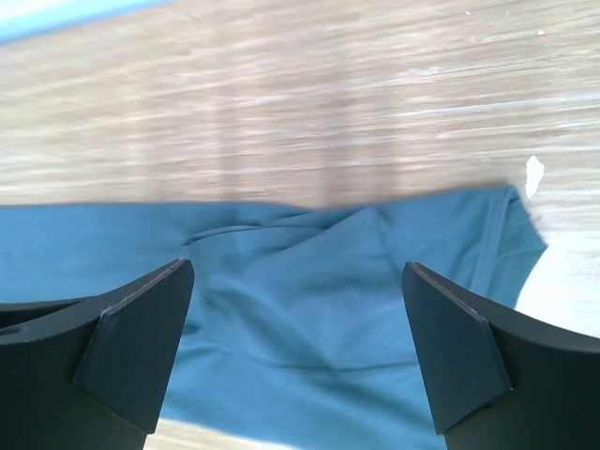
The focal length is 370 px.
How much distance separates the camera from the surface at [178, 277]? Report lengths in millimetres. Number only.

133

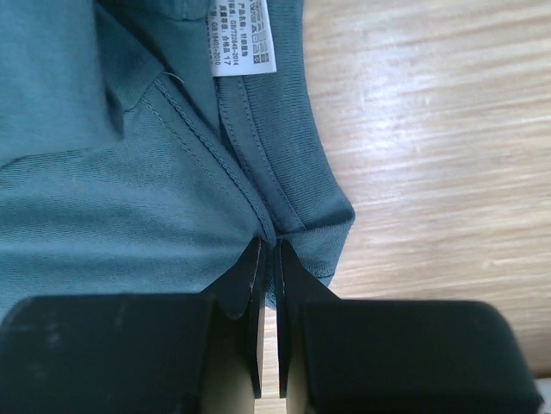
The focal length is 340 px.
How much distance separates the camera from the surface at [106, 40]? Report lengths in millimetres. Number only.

102

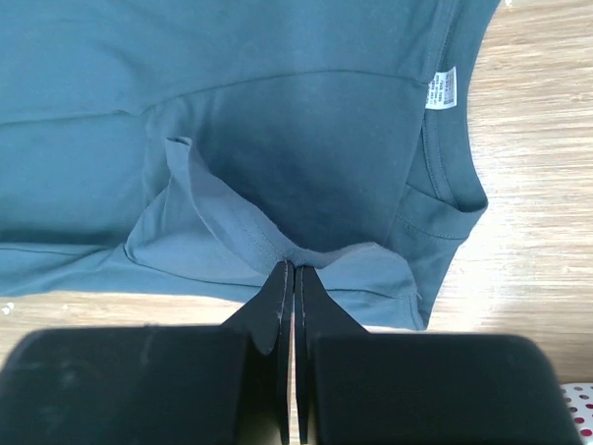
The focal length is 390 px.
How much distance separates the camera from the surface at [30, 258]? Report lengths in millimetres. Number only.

343

